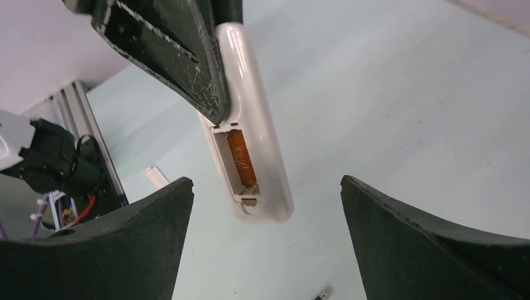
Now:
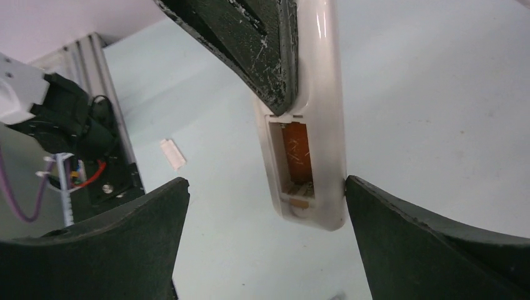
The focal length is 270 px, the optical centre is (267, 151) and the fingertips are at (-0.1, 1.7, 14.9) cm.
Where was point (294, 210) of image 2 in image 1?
[246, 209]
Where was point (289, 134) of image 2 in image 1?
[233, 142]
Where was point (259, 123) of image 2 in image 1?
[207, 136]
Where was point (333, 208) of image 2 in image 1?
[277, 201]
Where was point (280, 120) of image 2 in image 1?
[222, 130]
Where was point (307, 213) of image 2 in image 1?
[257, 209]
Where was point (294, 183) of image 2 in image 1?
[245, 186]
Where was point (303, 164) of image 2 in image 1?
[249, 168]
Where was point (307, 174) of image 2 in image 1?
[253, 175]
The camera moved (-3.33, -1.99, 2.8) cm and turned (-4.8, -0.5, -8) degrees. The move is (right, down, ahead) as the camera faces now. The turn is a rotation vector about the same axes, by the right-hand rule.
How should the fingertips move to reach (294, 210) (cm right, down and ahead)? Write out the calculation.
In image 1: (246, 209)
Lens distortion: small
Corrected for the turn = (246, 209) rotated by (4.8, 0.5, 8) degrees = (242, 182)
Shift in x = 242 - 294 = -52 px
Pixels from centre = 242 - 267 = -25 px
Depth = (focal length × move right - pixels from centre × move ahead) / shift = (270 × (-3.33) - (-25) × 2.8) / (-52) = (-899.1 - (-70)) / (-52) = -829.1 / (-52) = 15.9 cm
Right of the camera = (x - centre x) × depth / focal length = (294 - 267) × 15.9 / 270 = 1.6 cm
Down from the camera = (y - centre y) × depth / focal length = (210 - 151) × 15.9 / 270 = 3.5 cm
From the fingertips = (right, down, depth) - fingertips = (1.6, 3.5, 15.9) - (-0.1, 1.7, 14.9) = (1.7, 1.8, 1.0) cm
Is that point where the fingertips would close? no
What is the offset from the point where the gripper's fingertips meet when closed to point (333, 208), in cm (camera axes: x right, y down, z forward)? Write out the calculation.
In image 1: (277, 201)
Lens distortion: small
Corrected for the turn = (277, 201) rotated by (4.8, 0.5, 8) degrees = (274, 179)
Shift in x = 274 - 333 = -59 px
Pixels from centre = 274 - 267 = 7 px
Depth = (focal length × move right - pixels from centre × move ahead) / shift = (270 × (-3.33) - 7 × 2.8) / (-59) = (-899.1 - 19.6) / (-59) = -918.7 / (-59) = 15.6 cm
Right of the camera = (x - centre x) × depth / focal length = (333 - 267) × 15.6 / 270 = 3.8 cm
Down from the camera = (y - centre y) × depth / focal length = (208 - 151) × 15.6 / 270 = 3.3 cm
From the fingertips = (right, down, depth) - fingertips = (3.8, 3.3, 15.6) - (-0.1, 1.7, 14.9) = (3.9, 1.6, 0.7) cm
Is that point where the fingertips would close? maybe
